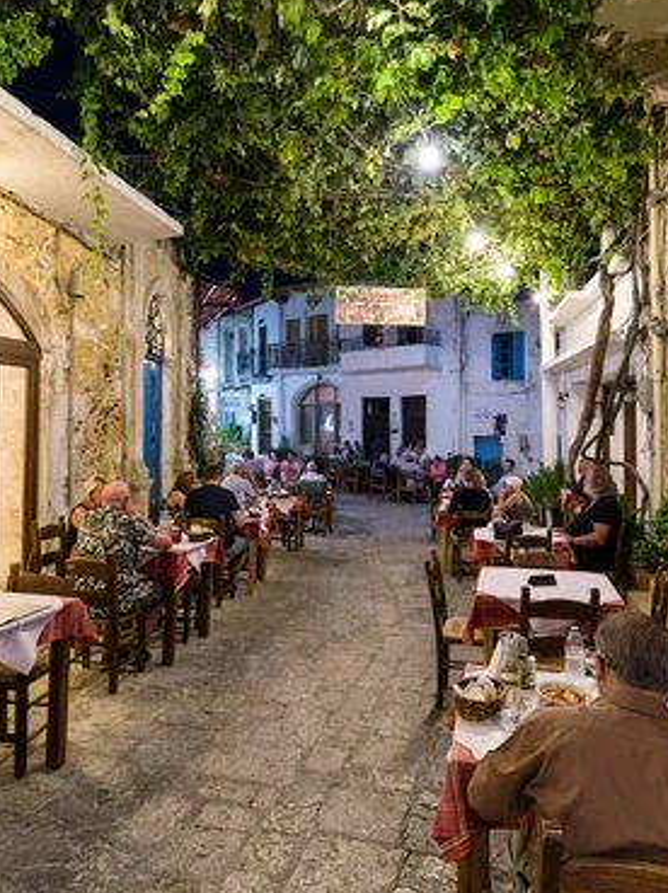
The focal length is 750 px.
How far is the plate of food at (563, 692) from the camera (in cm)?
286.9
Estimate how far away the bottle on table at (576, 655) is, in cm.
309.8
